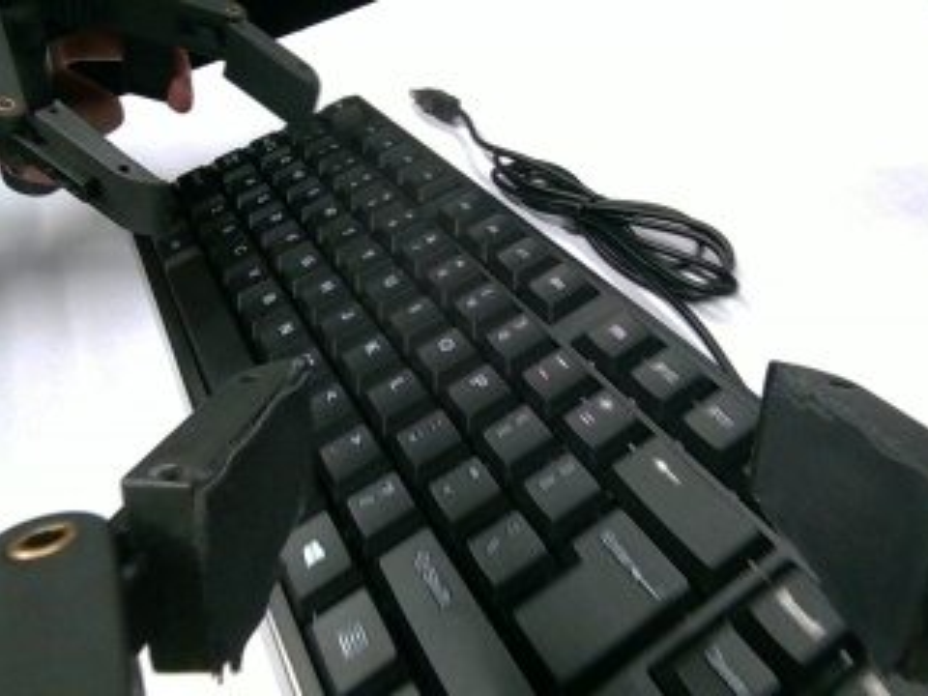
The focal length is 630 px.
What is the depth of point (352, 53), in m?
0.413
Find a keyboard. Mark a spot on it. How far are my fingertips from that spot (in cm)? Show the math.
Where the fingertips would meet: at (519, 384), depth ≈ 11.2 cm
Keyboard: at (532, 552), depth ≈ 14.0 cm
Forward = object depth - fingertip depth = 14.0 - 11.2 = 2.8 cm
Right of the fingertips ≈ 0.5 cm
Down from the fingertips ≈ 3.9 cm
Total distance = sqrt(forward^2 + right^2 + down^2) = sqrt(2.8^2 + 0.5^2 + 3.9^2) = 4.8 cm
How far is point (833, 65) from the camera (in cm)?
29.8
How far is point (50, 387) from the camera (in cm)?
23.9
